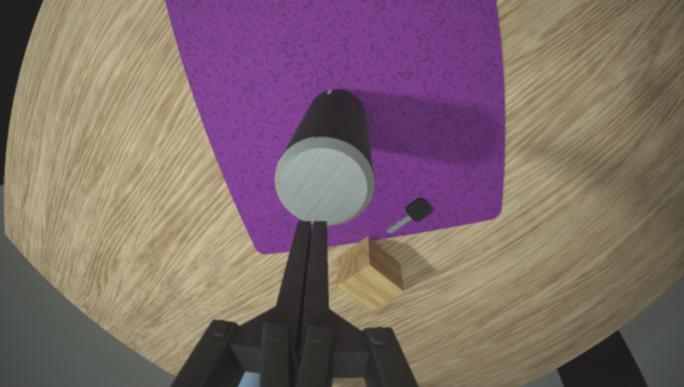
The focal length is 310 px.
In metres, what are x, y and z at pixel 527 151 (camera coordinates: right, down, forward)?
(0.198, -0.044, 0.282)

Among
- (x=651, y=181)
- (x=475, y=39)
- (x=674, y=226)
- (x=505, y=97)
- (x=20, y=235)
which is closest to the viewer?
(x=475, y=39)

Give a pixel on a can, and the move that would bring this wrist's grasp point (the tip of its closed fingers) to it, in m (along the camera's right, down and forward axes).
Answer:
[327, 161], offset (0.004, -0.033, 0.030)

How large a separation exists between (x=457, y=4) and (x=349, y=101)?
0.132 metres

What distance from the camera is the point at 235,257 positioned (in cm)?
37.0

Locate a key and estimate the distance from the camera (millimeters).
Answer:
(413, 214), 318 millimeters

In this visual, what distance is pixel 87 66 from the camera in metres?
0.243

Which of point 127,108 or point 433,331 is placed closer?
point 127,108

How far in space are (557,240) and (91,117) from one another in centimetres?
62.1

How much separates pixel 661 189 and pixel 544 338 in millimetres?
359

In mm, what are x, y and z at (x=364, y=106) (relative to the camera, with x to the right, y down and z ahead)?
(21, -79, 266)

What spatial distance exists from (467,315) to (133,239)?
513 millimetres

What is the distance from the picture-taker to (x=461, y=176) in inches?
11.71

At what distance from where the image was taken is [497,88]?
249mm

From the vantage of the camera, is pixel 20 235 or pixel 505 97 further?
pixel 20 235

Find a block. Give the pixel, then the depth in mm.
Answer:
(369, 274), 306 mm

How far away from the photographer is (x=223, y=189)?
1.045 feet

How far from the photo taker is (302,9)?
0.734 ft

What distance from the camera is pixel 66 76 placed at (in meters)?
0.246

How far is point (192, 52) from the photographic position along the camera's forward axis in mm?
241
